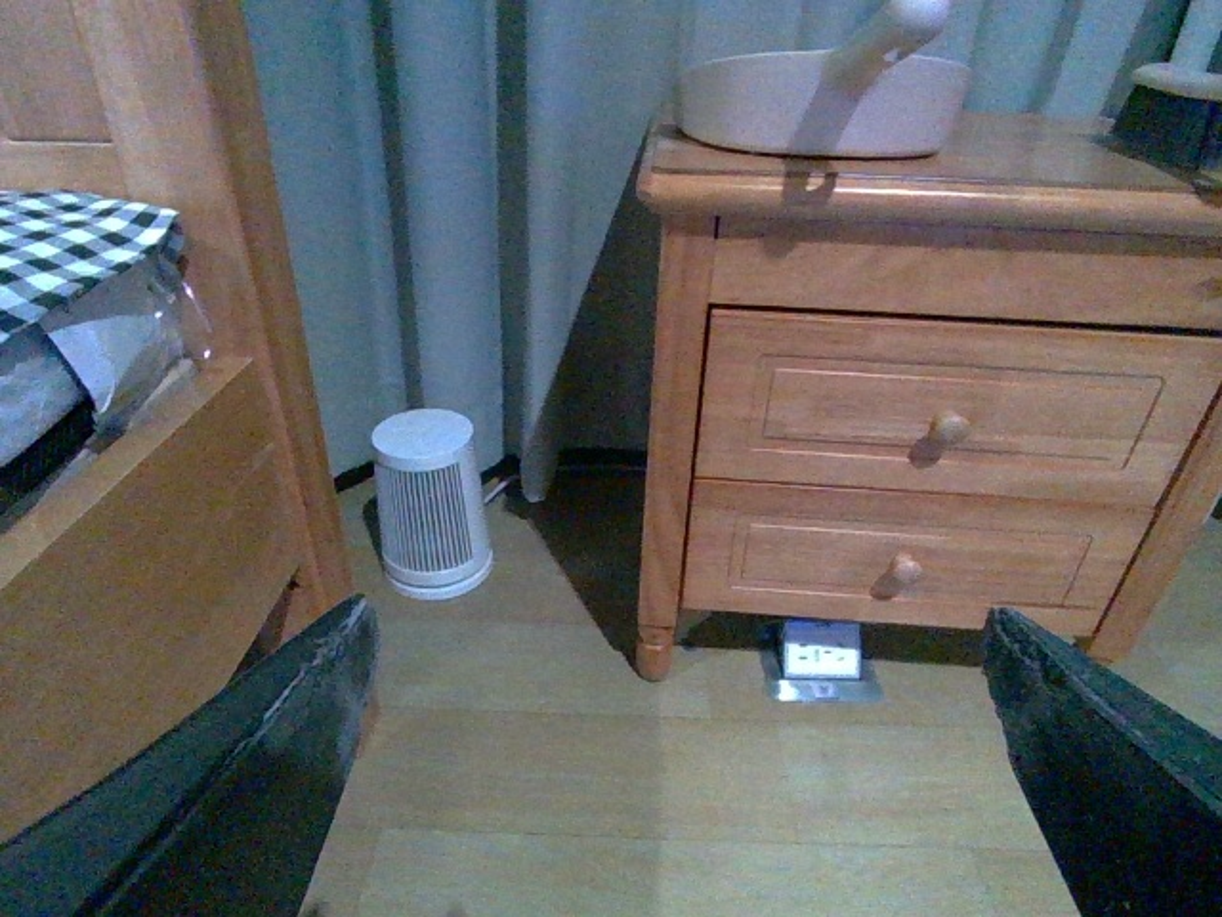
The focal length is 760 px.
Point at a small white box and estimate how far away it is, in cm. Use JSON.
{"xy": [821, 656], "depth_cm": 76.9}
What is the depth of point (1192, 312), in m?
0.527
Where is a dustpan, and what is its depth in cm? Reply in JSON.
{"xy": [821, 100], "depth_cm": 52.3}
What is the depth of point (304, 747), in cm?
7.9
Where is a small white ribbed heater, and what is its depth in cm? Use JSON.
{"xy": [430, 501], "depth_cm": 81.2}
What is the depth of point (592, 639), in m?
0.823
